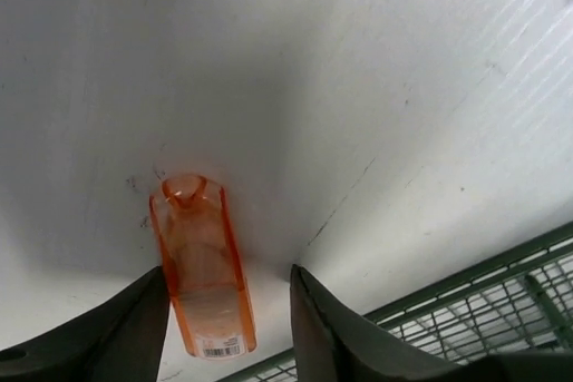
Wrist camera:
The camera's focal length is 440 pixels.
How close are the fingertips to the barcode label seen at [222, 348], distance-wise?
2.4 cm from the fingertips.
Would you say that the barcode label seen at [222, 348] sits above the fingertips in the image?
No.
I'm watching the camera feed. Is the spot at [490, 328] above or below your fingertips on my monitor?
The spot at [490, 328] appears below the fingertips in the photo.
